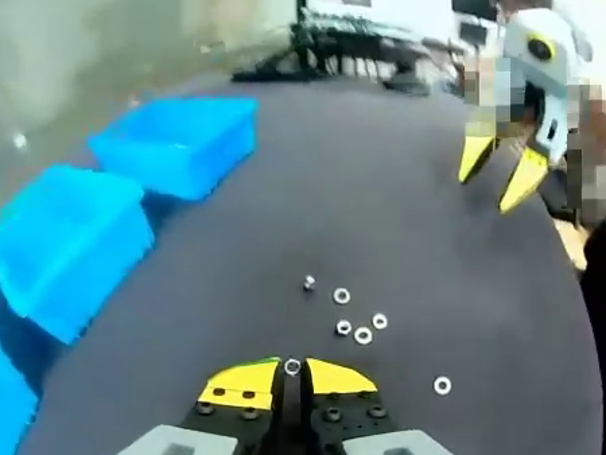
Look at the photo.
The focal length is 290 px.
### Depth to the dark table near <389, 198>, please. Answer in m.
~0.240 metres

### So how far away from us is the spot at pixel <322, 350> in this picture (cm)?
~14.0 centimetres

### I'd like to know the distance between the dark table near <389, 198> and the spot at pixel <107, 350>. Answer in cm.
~24.3 centimetres

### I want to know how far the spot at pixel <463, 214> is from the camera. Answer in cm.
~22.5 centimetres

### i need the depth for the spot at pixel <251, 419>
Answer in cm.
~6.4 centimetres

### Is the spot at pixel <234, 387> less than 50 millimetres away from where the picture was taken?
no

